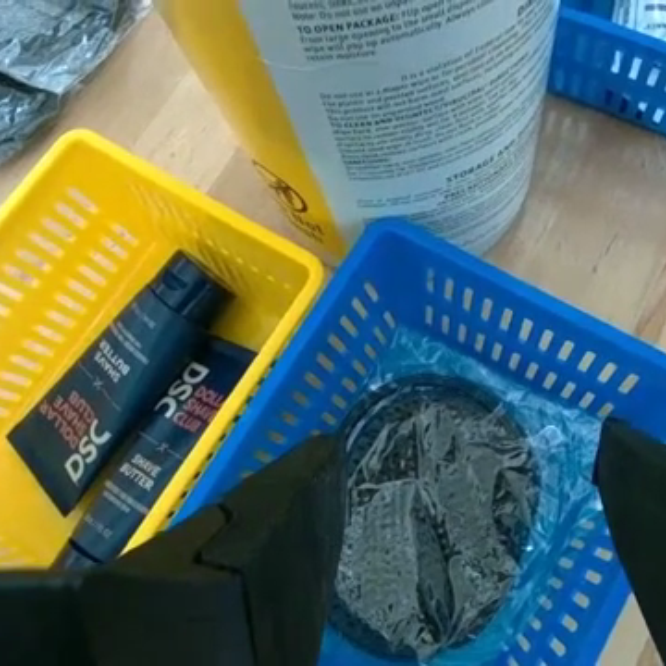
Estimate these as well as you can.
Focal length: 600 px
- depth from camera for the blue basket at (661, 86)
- It's 21.6 centimeters away.
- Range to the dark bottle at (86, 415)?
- 22.1 centimeters.
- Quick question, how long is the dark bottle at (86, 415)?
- 10.1 centimeters end to end.
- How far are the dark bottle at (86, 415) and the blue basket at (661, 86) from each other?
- Looks like 24.3 centimeters.
